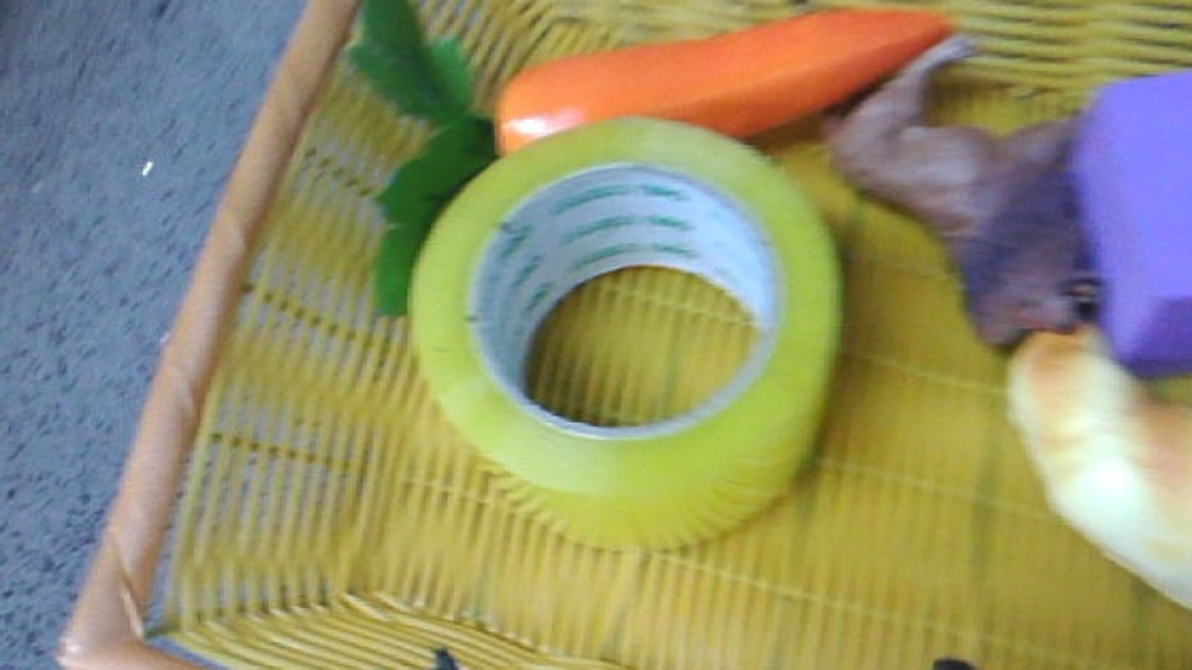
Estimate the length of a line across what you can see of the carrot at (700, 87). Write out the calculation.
True size ≈ 13.2 cm
Opposite edges: (497, 124), (925, 48)
Size in pixels = √((925 − 497)² + (124 − 48)²) = 435 px
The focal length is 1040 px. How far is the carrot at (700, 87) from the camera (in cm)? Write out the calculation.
Distance from the camera = focal length × true size ÷ size in pixels = 1040 × 13.2 ÷ 435 = 31.6 cm
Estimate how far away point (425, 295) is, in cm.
27.6
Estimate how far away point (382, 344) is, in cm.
31.3
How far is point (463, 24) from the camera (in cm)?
34.0
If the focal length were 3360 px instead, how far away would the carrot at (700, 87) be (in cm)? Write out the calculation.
Distance from the camera = focal length × true size ÷ size in pixels = 3360 × 13.2 ÷ 435 = 102.0 cm
